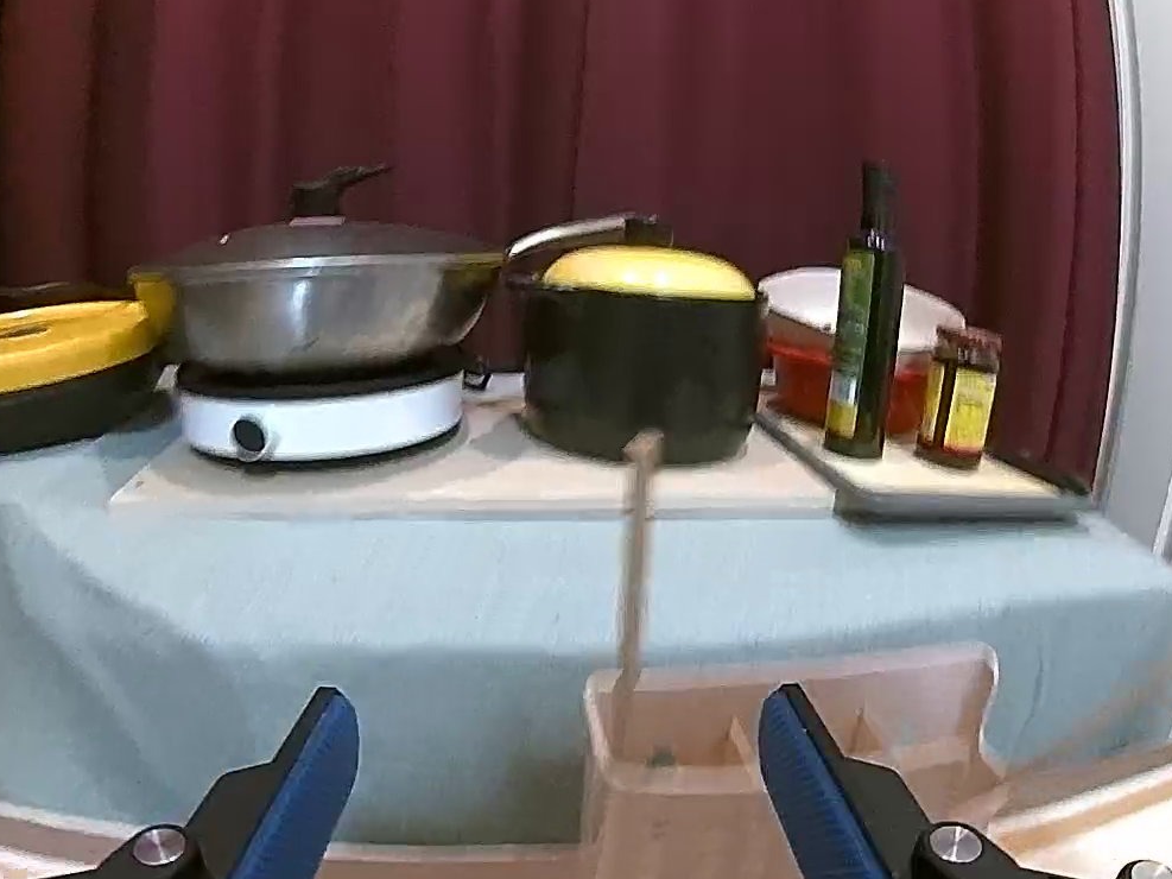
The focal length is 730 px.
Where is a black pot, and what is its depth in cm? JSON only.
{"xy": [615, 361], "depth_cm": 58.1}
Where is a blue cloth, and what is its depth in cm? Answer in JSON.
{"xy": [8, 636], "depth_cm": 43.0}
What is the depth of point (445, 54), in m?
0.80
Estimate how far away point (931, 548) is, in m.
0.54
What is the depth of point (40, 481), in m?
0.46
